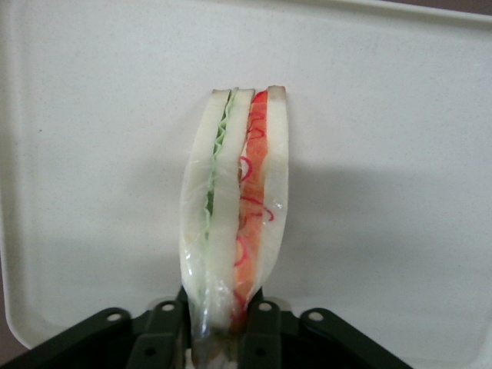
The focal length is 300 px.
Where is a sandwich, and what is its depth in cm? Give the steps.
Pixel: (234, 207)
Opposite edges: (180, 226), (284, 228)
Span in the image = √((284 − 180)² + (228 − 226)²) = 104 px
Actual span ≈ 4.7 cm
Distance = focal length × actual span ÷ span in the image = 300 × 4.7 ÷ 104 = 13.6 cm
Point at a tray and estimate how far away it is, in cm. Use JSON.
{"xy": [399, 154], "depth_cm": 20.2}
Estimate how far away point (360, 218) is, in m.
0.213
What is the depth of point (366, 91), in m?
0.192
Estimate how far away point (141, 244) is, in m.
0.215
